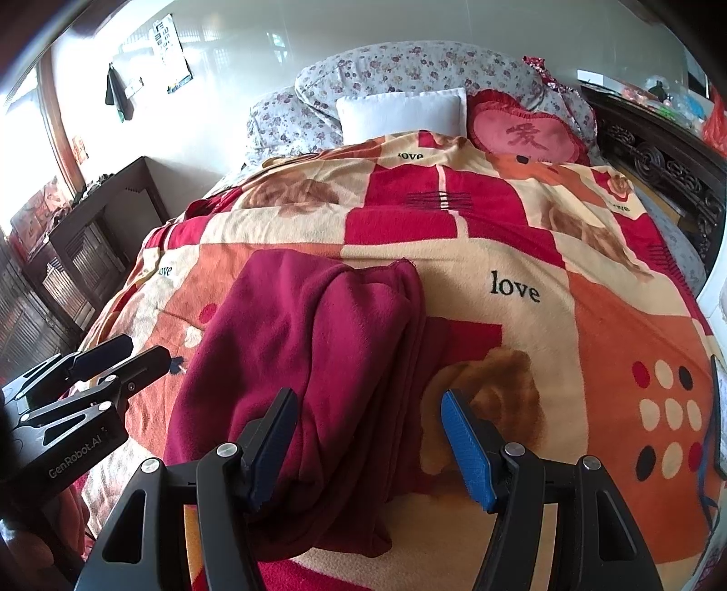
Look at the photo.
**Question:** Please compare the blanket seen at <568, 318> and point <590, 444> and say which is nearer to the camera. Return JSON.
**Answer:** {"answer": "point <590, 444>"}

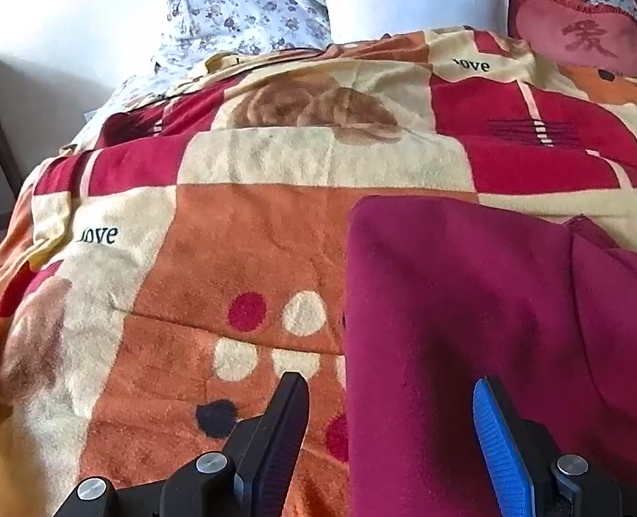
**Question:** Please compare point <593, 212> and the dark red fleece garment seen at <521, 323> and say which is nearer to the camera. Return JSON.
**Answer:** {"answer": "dark red fleece garment seen at <521, 323>"}

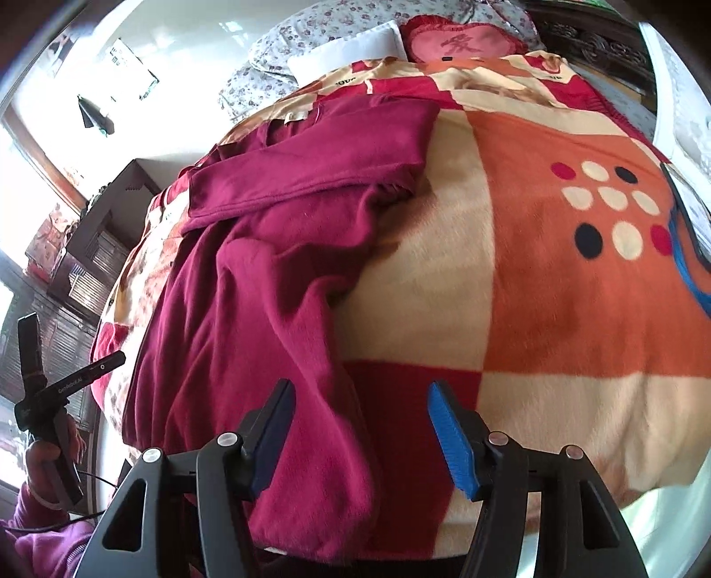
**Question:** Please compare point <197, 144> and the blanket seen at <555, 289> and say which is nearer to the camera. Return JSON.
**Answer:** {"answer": "blanket seen at <555, 289>"}

